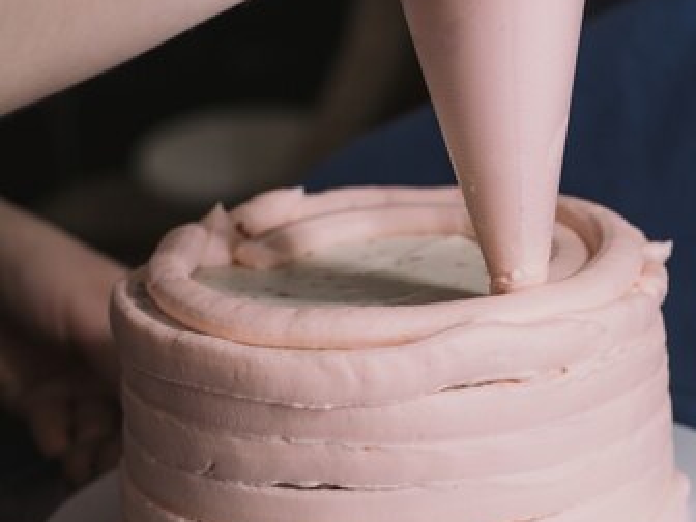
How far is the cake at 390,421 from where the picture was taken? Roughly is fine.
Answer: Estimated at 33 inches.
